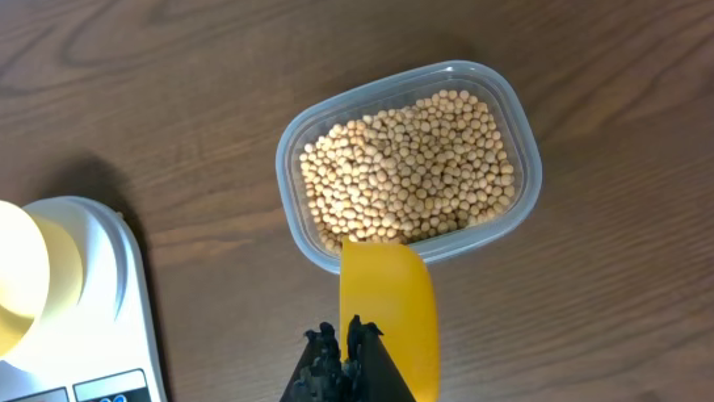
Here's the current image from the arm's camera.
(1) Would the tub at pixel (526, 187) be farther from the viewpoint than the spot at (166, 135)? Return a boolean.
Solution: false
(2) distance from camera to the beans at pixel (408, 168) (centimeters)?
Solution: 28.5 cm
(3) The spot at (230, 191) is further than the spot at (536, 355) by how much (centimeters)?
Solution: 5.8 cm
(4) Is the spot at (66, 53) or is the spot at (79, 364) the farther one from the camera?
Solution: the spot at (66, 53)
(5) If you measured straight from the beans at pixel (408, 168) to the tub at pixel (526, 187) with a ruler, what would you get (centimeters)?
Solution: 7.3 cm
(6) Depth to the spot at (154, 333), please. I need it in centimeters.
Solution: 33.8 cm
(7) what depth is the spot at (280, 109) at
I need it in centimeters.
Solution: 37.0 cm
